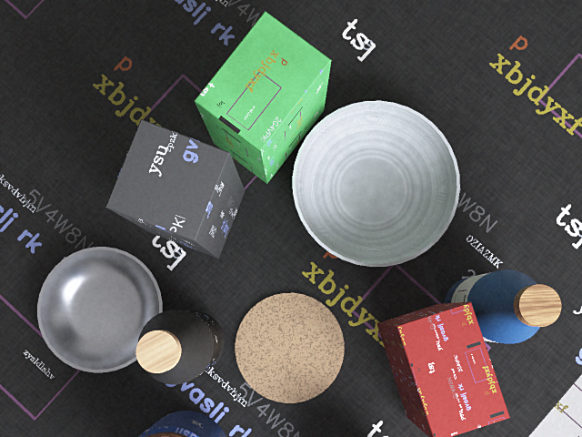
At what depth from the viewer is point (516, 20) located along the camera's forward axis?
895 millimetres

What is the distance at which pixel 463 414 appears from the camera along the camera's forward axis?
689 mm

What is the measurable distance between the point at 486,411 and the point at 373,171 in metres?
0.278

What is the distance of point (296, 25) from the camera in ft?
2.937

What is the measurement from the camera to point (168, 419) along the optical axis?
78.6 centimetres

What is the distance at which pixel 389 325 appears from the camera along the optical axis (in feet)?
2.456

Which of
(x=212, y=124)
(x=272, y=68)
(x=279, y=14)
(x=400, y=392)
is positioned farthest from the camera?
(x=279, y=14)

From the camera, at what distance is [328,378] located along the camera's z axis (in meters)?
0.854

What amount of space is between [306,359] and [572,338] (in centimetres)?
25.8

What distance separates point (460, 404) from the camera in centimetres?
69.0

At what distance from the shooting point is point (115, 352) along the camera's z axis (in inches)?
33.46

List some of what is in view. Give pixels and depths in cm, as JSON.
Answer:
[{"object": "bowl", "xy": [376, 183], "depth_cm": 87.4}]

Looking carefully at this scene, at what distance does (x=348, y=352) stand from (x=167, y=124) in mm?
285

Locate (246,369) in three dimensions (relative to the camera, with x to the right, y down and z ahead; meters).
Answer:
(-0.042, 0.144, 0.855)

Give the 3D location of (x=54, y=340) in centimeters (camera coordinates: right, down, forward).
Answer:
(-22.3, 11.5, 84.0)

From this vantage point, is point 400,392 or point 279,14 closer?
point 400,392

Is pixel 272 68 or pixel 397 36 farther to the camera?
pixel 397 36

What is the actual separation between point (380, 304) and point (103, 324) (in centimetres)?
26.8
